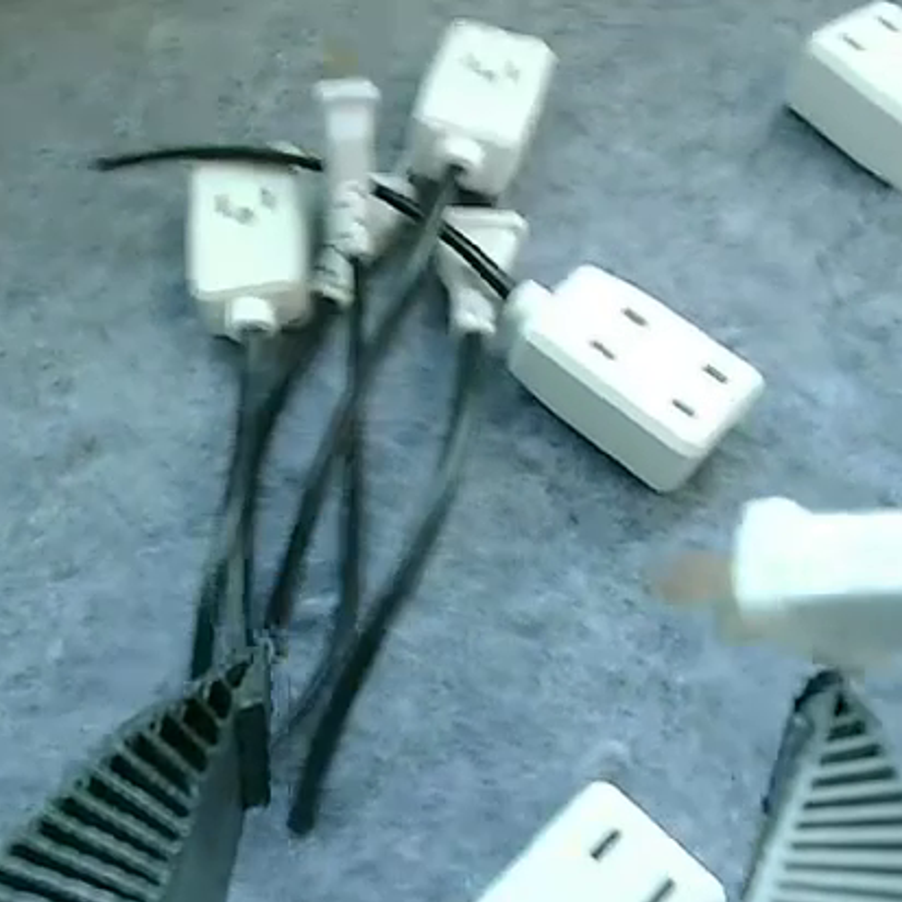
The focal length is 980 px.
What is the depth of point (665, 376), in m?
0.206
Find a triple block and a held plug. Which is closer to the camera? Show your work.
Triple block: at (634, 372), depth ~ 20.7 cm
Held plug: at (870, 579), depth ~ 9.2 cm
Comparison: 9.2 < 20.7
Closer to the camera: held plug
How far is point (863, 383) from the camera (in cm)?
21.8
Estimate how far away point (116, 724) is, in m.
0.211
